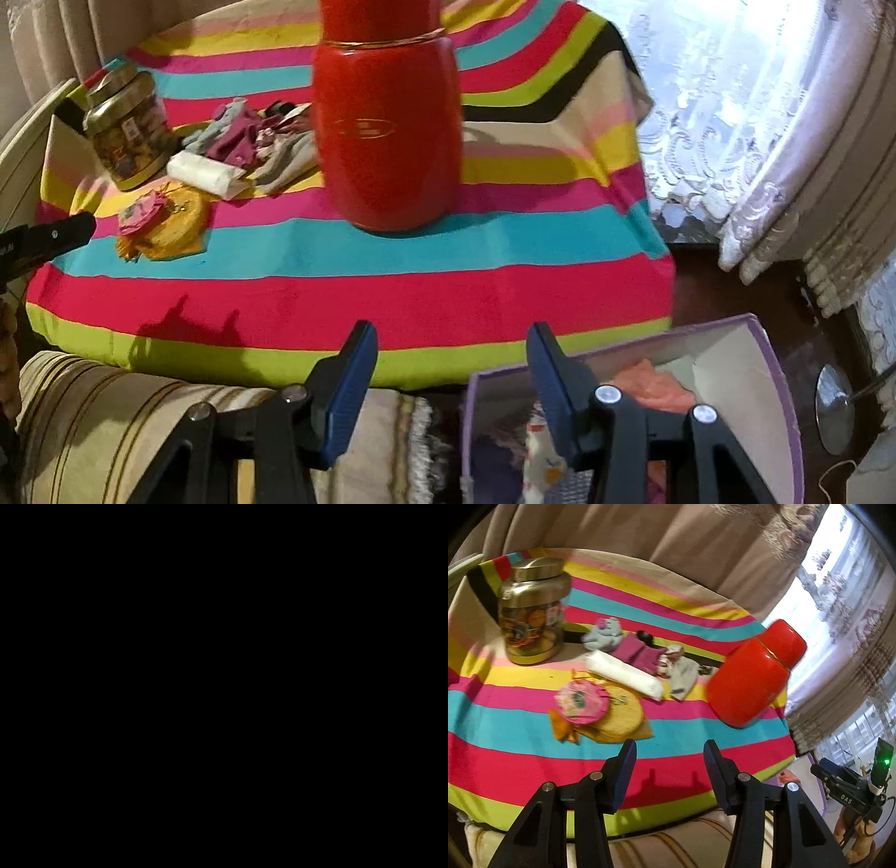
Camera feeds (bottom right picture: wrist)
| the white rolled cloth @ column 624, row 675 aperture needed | 3.5 centimeters |
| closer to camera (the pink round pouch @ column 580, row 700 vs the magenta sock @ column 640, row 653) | the pink round pouch |
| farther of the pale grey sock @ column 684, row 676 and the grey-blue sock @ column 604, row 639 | the pale grey sock |
